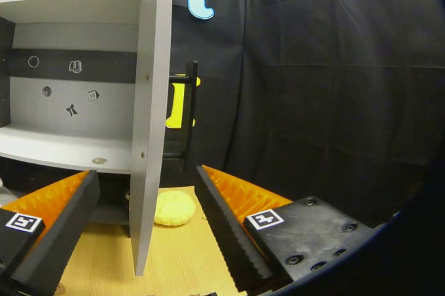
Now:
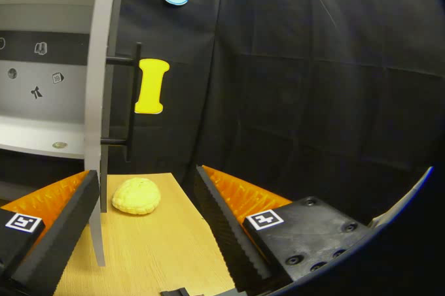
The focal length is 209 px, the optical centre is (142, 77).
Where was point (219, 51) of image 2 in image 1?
[248, 63]
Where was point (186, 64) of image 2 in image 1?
[216, 78]
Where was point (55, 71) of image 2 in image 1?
[90, 89]
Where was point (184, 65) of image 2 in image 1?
[215, 79]
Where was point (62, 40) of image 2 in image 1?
[96, 59]
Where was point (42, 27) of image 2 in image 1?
[75, 46]
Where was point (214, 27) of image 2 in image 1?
[241, 40]
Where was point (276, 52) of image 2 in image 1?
[304, 61]
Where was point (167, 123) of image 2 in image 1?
[200, 136]
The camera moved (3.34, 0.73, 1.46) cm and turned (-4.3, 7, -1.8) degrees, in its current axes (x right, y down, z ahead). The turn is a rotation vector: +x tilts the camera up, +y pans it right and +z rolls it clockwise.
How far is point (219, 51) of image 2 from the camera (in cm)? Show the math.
Same point in image 1: (248, 63)
Lens distortion: too large to triangulate
Depth ≈ 107.3 cm
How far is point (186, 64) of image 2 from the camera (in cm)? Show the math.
Same point in image 1: (216, 78)
Lens distortion: small
With the camera's turn undone = (216, 78) rotated by (4.3, -7, 1.8) degrees = (189, 64)
Parallax in x = 189 − 186 = 3 px, too small to triangulate
Depth ≈ 106.2 cm
